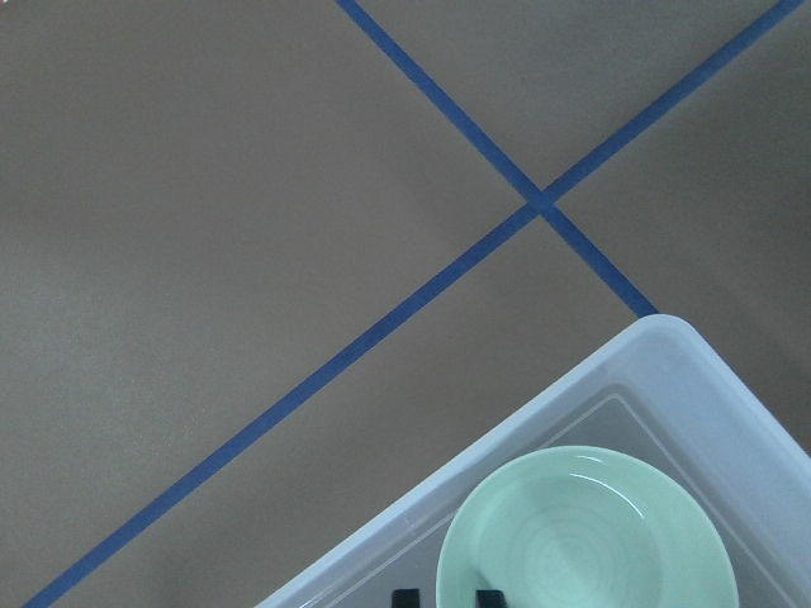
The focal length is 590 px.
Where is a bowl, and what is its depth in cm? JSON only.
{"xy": [575, 526], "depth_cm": 28.4}
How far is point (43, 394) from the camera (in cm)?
36.3
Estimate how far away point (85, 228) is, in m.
0.39
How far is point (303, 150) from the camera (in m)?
0.37
